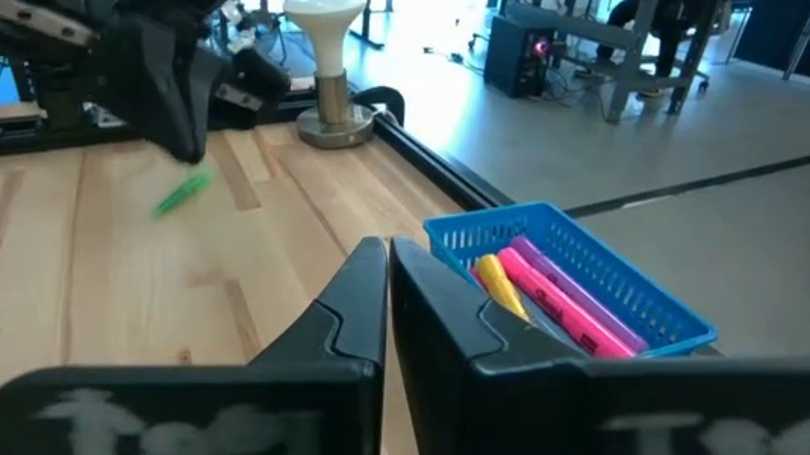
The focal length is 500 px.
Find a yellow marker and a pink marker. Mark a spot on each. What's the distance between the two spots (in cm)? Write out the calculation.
Yellow marker: pixel (491, 271), depth ≈ 32.0 cm
Pink marker: pixel (530, 253), depth ≈ 34.4 cm
Offset across the image ≈ 3.5 cm
Depth offset = 34.4 - 32.0 = 2.4 cm
Straight-line distance = sqrt(offset across the image^2 + depth offset^2) = sqrt(3.5^2 + 2.4^2) = 4.2 cm
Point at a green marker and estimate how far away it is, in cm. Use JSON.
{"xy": [197, 182], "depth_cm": 51.0}
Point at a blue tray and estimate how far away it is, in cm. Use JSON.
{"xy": [467, 235], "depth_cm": 35.5}
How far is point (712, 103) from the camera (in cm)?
338.0
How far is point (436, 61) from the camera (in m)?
4.057
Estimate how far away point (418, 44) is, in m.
4.342
